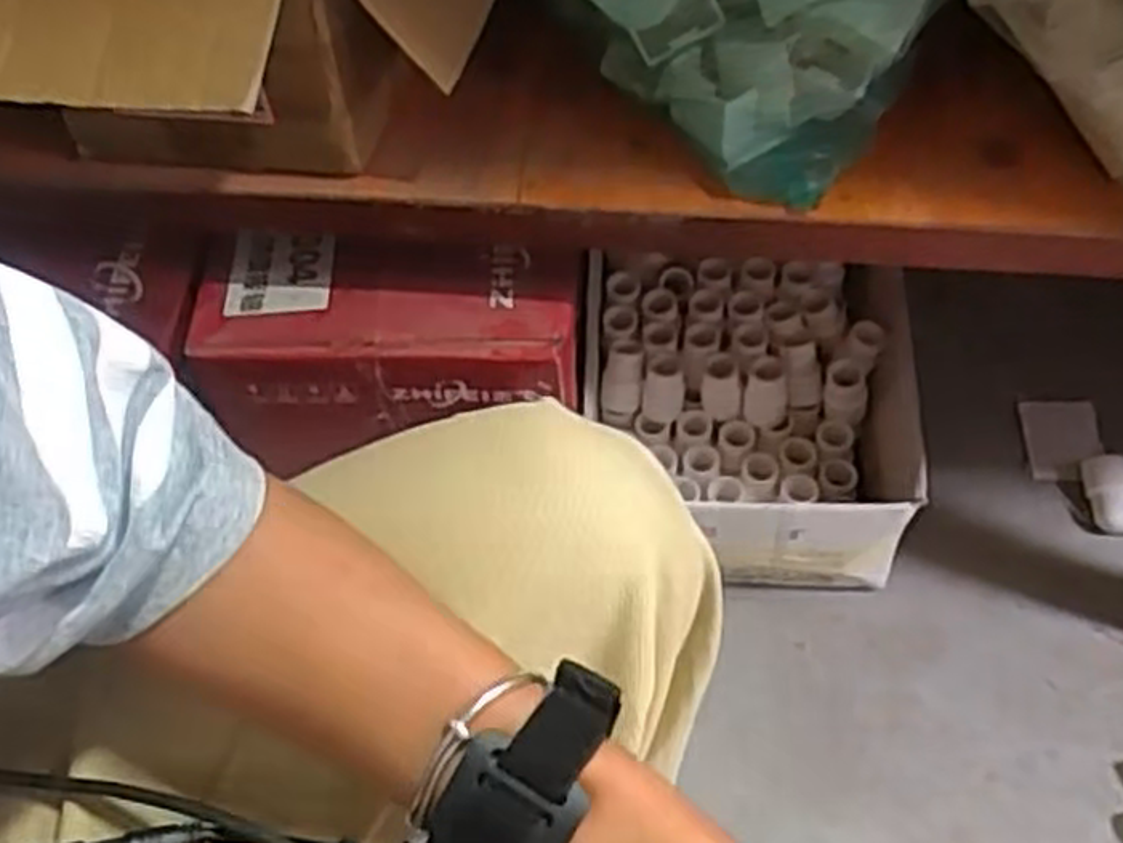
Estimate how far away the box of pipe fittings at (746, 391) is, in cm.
83.8
